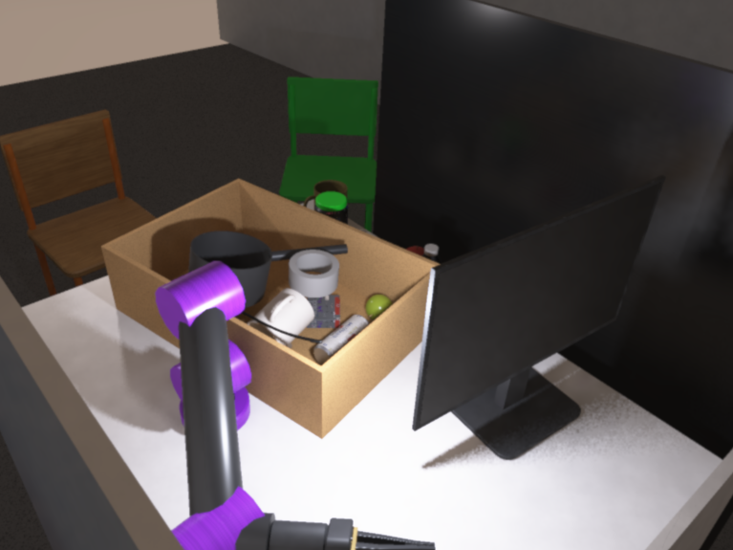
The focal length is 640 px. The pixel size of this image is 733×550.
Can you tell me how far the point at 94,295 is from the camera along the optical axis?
1.485m

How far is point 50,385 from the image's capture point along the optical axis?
0.470 m

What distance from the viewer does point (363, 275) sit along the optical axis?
4.875ft

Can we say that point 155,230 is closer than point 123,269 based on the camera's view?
No

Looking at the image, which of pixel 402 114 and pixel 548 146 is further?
pixel 402 114

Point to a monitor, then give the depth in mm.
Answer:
(526, 319), 1083 mm

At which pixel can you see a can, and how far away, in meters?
[339, 338], 1.317 meters

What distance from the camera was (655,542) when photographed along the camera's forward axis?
2.826ft

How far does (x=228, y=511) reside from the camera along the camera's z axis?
853 mm

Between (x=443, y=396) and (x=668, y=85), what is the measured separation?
0.752m

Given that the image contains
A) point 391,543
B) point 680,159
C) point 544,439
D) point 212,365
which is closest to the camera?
point 391,543

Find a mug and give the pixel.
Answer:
(285,316)

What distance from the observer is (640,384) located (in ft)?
5.085

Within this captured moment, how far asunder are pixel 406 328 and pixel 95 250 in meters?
1.618

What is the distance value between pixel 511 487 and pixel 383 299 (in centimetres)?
48.5

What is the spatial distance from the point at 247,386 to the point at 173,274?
0.430 metres

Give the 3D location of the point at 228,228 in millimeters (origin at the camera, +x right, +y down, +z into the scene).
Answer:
(-352, -120, 1640)

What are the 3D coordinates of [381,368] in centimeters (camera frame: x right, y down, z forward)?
(3.0, 18.6, 127.5)

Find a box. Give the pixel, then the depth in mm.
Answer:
(325, 312), 1424 mm

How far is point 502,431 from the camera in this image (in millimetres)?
1192

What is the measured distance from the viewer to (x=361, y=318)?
137.0 cm
